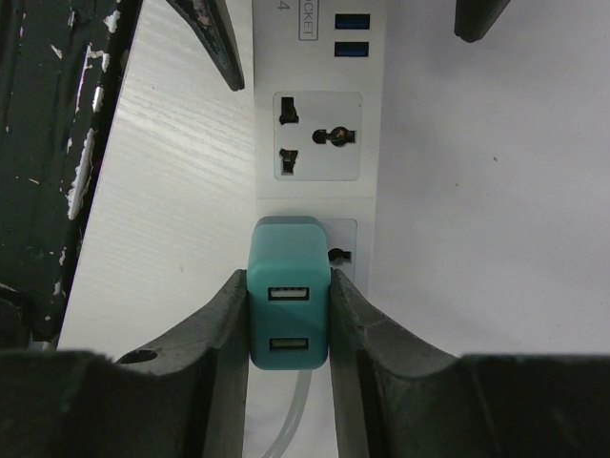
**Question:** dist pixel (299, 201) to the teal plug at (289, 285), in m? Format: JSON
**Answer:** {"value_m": 0.049}

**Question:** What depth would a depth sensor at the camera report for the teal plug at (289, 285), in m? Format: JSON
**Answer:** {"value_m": 0.124}

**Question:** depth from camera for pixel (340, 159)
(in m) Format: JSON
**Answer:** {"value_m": 0.160}

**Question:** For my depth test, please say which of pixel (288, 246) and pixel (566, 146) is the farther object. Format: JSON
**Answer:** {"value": "pixel (566, 146)"}

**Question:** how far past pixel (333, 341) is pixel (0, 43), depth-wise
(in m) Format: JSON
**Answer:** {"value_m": 0.074}

